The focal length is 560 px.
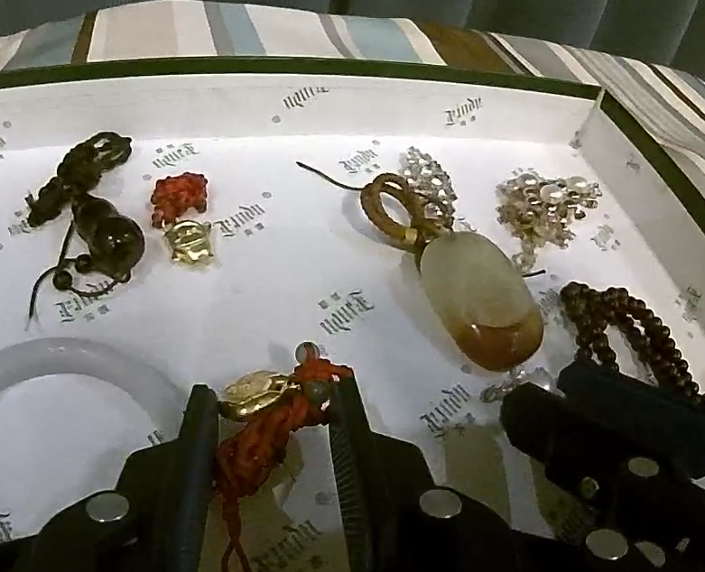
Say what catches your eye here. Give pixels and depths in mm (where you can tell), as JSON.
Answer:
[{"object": "red cord tassel", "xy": [256, 451]}, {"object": "dark gourd charm", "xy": [87, 210], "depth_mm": 156}, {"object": "crystal cluster brooch", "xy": [544, 200], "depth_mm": 211}, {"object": "white jade bangle", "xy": [53, 425]}, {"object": "shallow white-lined box", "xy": [235, 77], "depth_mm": 193}]

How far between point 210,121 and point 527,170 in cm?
13.9

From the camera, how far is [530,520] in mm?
135

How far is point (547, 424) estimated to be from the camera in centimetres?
12.7

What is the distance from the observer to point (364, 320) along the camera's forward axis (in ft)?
0.546

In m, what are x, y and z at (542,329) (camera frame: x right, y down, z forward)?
(0.060, 0.014, 0.168)

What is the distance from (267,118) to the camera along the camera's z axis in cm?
20.8

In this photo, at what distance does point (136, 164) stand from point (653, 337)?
0.197 meters

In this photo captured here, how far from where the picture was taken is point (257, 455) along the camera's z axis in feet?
0.389

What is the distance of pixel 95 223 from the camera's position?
15.4cm

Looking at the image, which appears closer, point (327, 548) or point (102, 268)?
point (327, 548)

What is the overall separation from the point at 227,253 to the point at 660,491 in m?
0.139

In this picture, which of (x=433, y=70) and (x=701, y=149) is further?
(x=701, y=149)

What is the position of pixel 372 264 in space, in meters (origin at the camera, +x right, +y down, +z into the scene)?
(0.007, -0.007, 0.182)

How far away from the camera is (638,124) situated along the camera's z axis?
0.226 meters

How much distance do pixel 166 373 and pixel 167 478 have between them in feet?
0.191

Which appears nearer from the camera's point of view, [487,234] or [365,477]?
[365,477]

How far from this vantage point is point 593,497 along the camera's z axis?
107mm
